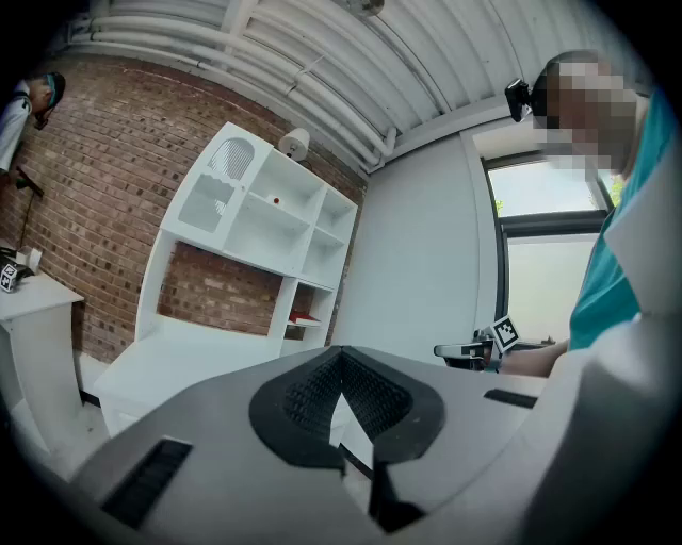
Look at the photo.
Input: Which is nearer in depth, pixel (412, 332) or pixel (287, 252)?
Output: Checking pixel (412, 332) against pixel (287, 252), the one with less depth is pixel (412, 332).
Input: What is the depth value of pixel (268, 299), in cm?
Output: The distance between the lens and pixel (268, 299) is 105.7 cm.
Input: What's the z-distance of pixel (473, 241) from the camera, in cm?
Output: Looking through the camera, pixel (473, 241) is about 77.9 cm away.
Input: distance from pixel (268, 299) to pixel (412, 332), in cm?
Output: The real-world distance between pixel (268, 299) and pixel (412, 332) is approximately 97.7 cm.
